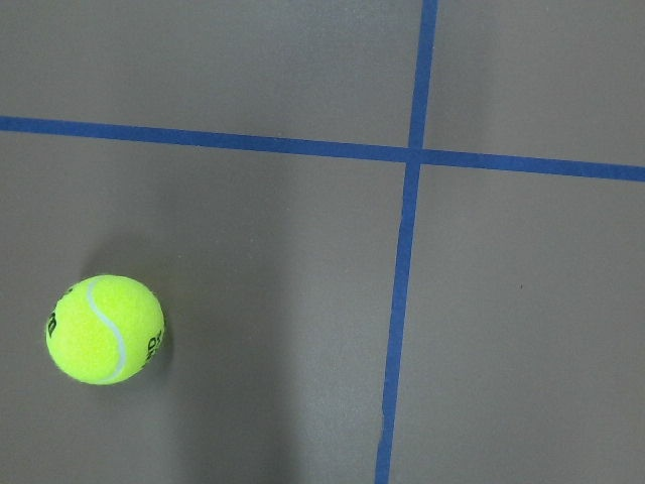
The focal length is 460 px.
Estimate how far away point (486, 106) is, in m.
0.317
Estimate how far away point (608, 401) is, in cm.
33.3
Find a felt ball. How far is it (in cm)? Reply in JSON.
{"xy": [105, 328], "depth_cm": 27.2}
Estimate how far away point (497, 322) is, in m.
0.329
